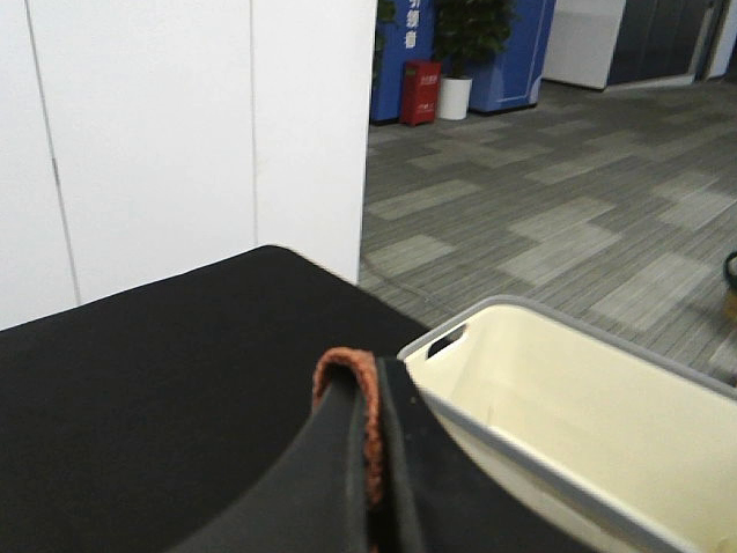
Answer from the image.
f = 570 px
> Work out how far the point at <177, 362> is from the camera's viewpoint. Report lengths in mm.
917mm from the camera.
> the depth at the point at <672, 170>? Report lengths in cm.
458.4cm from the camera.
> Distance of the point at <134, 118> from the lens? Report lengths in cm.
The point at <134, 118> sits about 100.2cm away.
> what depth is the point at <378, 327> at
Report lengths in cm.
About 104.9cm.
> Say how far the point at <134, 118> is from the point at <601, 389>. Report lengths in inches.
Somewhere around 34.0in.
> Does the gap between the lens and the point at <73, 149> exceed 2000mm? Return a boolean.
False
